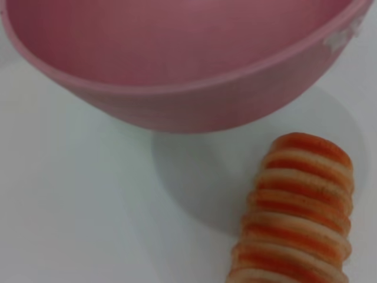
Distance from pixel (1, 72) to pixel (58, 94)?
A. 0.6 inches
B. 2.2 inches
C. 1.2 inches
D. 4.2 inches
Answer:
B
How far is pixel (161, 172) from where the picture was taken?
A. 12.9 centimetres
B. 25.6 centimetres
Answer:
B
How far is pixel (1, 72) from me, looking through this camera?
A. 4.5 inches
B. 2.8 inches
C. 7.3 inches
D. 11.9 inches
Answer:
D
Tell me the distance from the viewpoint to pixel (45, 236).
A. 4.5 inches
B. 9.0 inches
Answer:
B
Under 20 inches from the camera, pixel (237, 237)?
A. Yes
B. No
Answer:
A
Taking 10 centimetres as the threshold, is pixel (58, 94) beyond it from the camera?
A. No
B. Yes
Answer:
B
